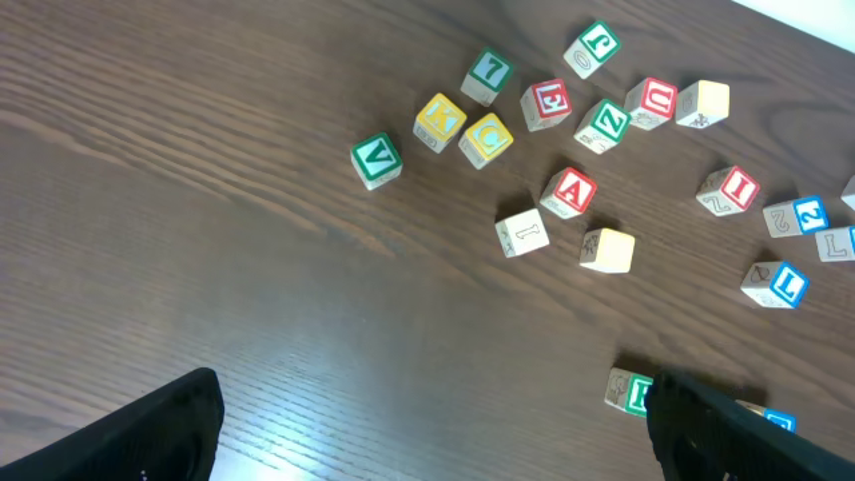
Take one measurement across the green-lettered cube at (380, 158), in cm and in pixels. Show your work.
True size ≈ 3.3 cm
Opposite edges: (357, 170), (395, 151)
Size in pixels = √((395 − 357)² + (170 − 151)²) = 42 px
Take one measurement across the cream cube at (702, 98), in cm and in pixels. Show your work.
True size ≈ 4.1 cm
Opposite edges: (702, 80), (702, 127)
Size in pixels = 127 − 80 = 47 px
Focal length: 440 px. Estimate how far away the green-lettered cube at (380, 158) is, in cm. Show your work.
Distance from the camera = focal length × true size / size in pixels = 440 × 3.3 / 42 = 34.6 cm
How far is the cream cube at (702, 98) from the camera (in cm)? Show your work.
Distance from the camera = focal length × true size / size in pixels = 440 × 4.1 / 47 = 38.4 cm
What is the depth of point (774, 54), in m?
0.43
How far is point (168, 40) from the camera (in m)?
0.35
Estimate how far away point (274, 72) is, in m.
0.36
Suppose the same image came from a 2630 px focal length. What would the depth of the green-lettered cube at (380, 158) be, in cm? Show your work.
Distance from the camera = focal length × true size / size in pixels = 2630 × 3.3 / 42 = 206.6 cm
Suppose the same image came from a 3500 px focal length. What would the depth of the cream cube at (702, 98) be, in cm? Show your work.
Distance from the camera = focal length × true size / size in pixels = 3500 × 4.1 / 47 = 305.3 cm
